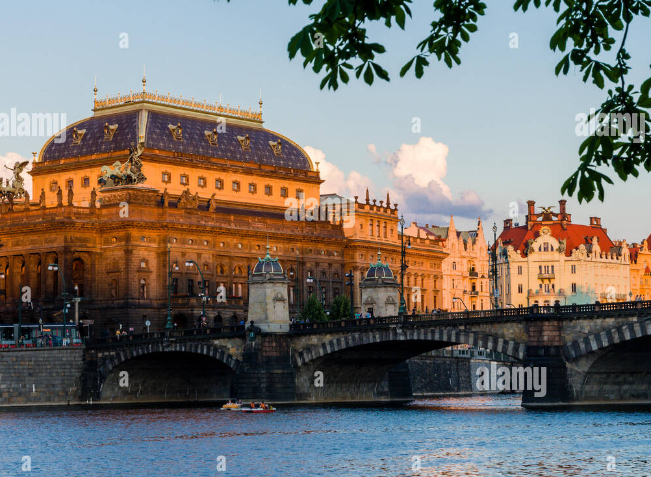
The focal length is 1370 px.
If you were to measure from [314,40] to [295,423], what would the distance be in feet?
216

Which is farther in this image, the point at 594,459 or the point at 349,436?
the point at 349,436

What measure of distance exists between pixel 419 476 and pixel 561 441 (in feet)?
50.0

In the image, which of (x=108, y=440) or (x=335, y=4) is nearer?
(x=335, y=4)

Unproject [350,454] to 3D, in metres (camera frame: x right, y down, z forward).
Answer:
(1.09, 9.44, 59.96)

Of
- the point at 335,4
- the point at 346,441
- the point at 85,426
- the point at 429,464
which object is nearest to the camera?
the point at 335,4

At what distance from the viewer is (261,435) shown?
230 feet

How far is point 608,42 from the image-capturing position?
17.3 metres

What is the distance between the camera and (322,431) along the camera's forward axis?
73043 mm

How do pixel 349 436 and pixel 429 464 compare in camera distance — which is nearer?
pixel 429 464

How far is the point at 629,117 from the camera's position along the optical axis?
16.7 m

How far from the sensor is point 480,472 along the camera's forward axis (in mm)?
52134

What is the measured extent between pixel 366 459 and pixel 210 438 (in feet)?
44.9

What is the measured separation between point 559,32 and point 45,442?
5505cm

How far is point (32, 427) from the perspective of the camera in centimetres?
7785

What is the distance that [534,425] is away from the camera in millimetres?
74780

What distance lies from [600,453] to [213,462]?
1647 centimetres

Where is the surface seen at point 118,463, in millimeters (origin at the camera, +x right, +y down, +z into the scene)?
(-8628, 9373, 57071)

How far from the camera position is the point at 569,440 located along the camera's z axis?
64.6 meters

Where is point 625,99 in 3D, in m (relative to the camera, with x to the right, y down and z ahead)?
(3.68, -1.69, 16.80)

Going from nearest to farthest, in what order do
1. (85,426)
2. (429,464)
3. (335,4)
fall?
(335,4) → (429,464) → (85,426)

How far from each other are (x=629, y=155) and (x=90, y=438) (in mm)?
57410

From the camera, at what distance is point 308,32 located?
14.3 meters
